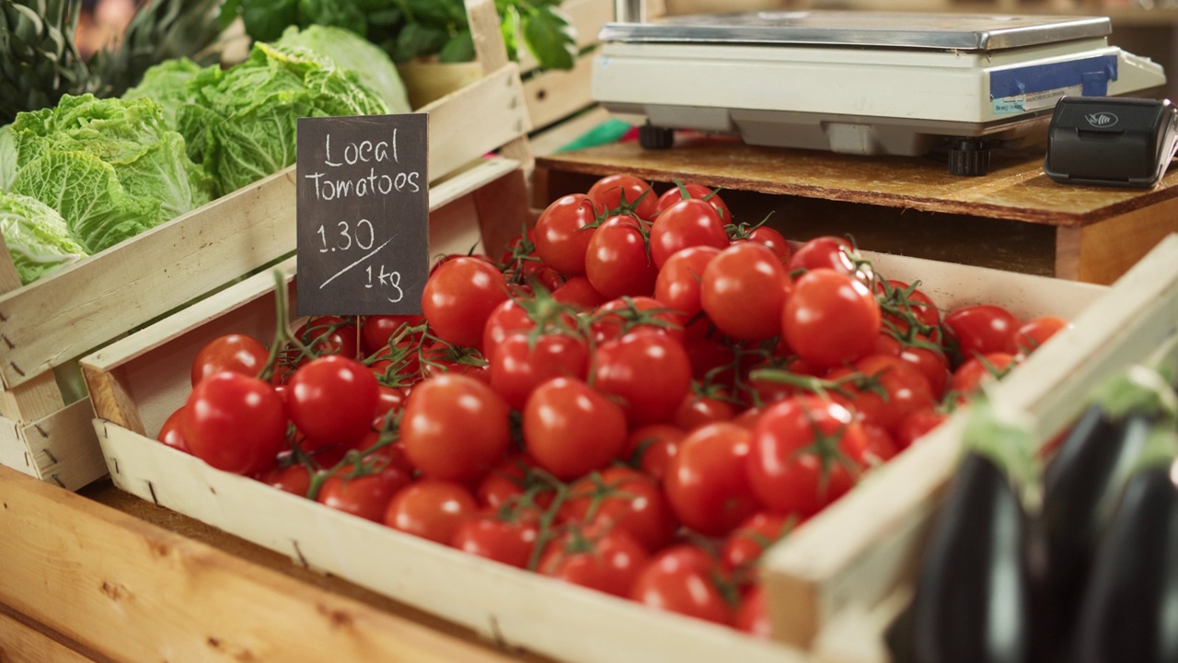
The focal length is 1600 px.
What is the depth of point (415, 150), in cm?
110.2
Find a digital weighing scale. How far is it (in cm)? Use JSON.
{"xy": [861, 79], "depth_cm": 116.3}
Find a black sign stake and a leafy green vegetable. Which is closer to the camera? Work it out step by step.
Black sign stake: at (362, 215), depth ~ 111.3 cm
Leafy green vegetable: at (264, 111), depth ~ 125.3 cm
Comparison: 111.3 < 125.3
Closer: black sign stake
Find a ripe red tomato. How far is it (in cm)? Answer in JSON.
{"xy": [804, 454], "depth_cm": 79.3}
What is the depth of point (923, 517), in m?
0.762
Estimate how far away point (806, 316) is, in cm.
89.8
